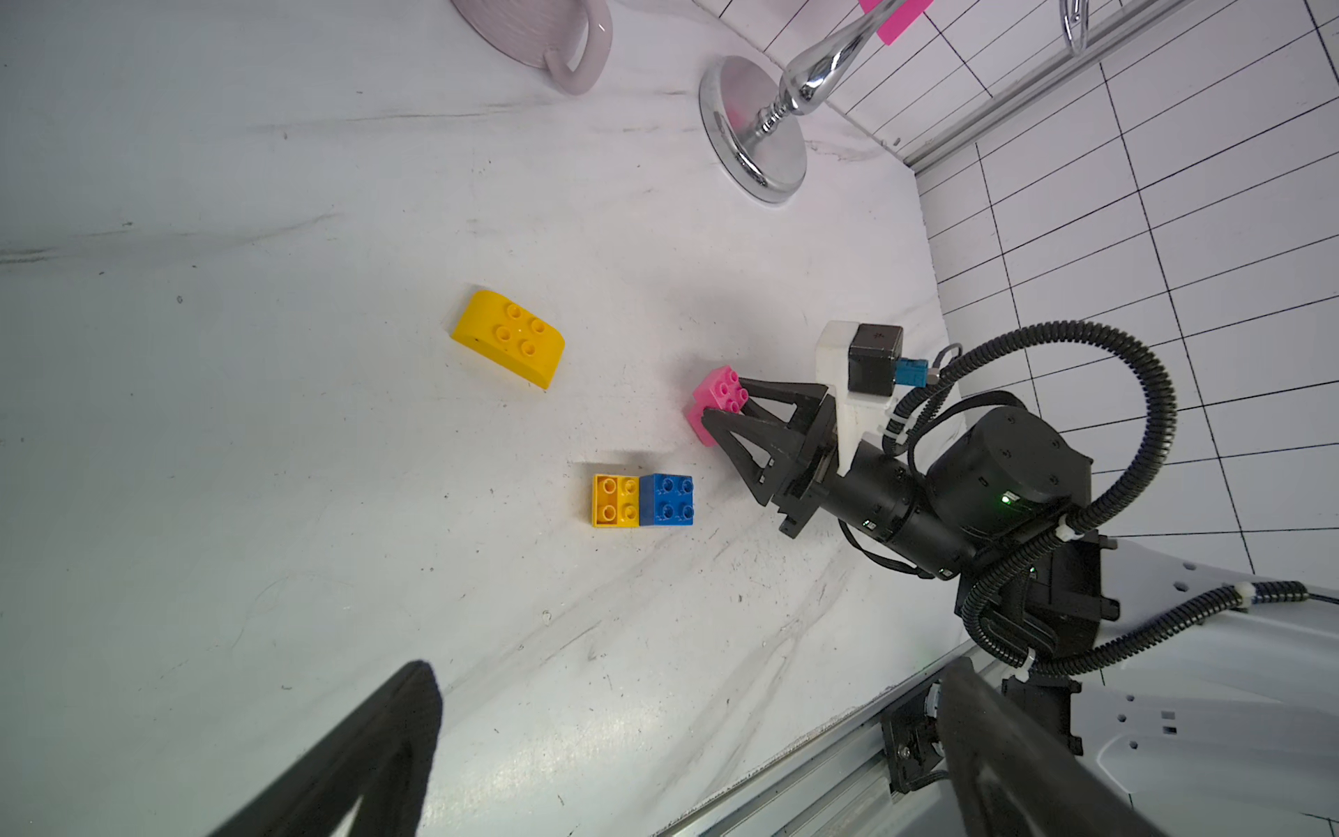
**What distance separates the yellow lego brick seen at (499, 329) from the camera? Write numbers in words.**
Eleven inches.

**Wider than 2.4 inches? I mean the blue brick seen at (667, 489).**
No.

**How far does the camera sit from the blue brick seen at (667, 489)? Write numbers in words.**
Twelve inches.

